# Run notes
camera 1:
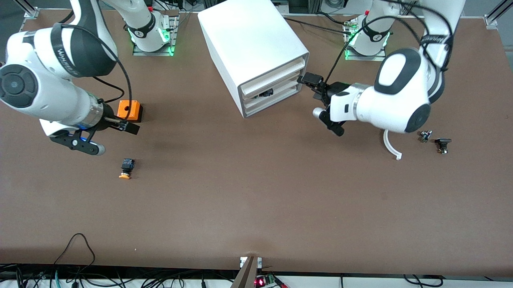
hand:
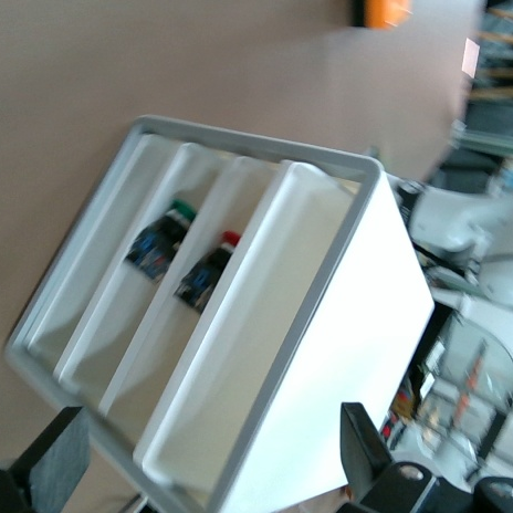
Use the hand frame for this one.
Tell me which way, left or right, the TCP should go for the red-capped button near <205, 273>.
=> left
